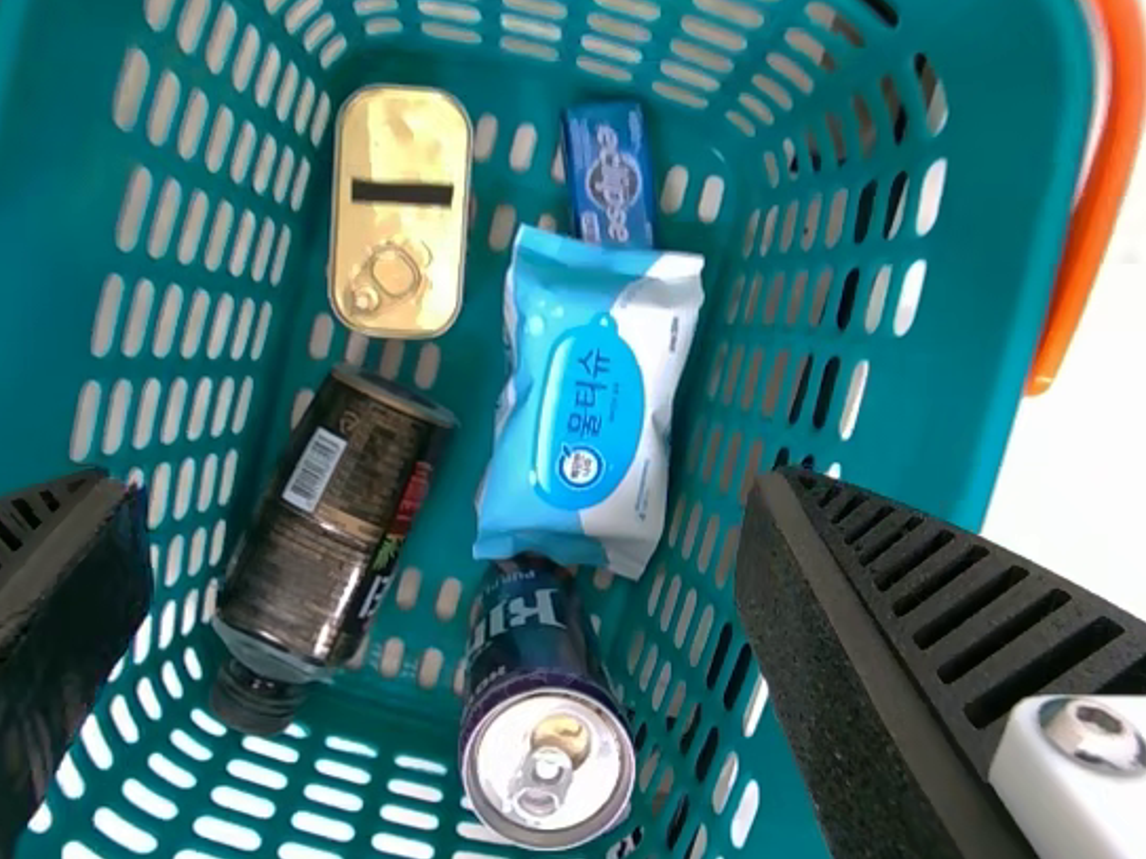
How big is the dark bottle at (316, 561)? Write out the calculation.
Actual span ≈ 16.6 cm
Opposite edges: (238, 731), (398, 386)
Span in pixels = √((398 - 238)² + (731 - 386)²) = 380 px
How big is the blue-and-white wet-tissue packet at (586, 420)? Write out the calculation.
Actual span ≈ 14.4 cm
Opposite edges: (567, 563), (611, 248)
Span in pixels = √((611 - 567)² + (563 - 248)²) = 318 px
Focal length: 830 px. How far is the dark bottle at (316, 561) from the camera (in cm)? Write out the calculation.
Depth = focal length · actual span / span in pixels = 830 · 16.6 / 380 = 36.3 cm
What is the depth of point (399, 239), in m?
0.341
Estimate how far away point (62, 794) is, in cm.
28.6
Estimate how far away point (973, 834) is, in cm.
6.2
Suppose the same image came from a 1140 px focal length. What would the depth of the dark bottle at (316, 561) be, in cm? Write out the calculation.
Depth = focal length · actual span / span in pixels = 1140 · 16.6 / 380 = 49.8 cm
